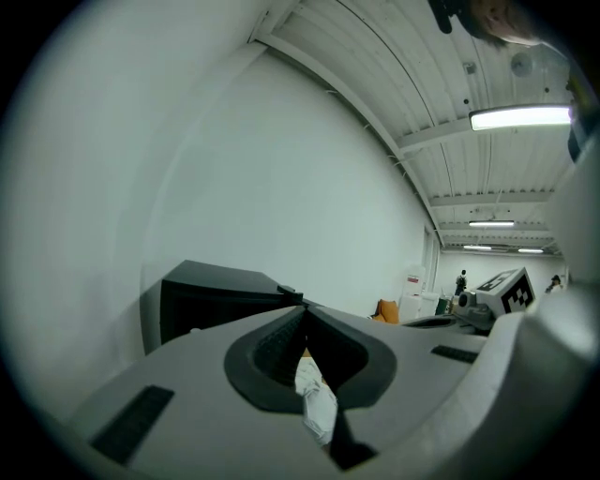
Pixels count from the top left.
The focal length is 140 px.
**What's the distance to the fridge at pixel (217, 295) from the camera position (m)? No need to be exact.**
0.31

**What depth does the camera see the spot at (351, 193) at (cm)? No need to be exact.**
113

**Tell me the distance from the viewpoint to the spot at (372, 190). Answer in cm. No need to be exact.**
134

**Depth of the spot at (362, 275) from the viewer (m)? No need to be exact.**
1.25

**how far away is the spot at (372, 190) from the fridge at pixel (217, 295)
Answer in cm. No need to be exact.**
153

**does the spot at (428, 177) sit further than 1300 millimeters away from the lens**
Yes.

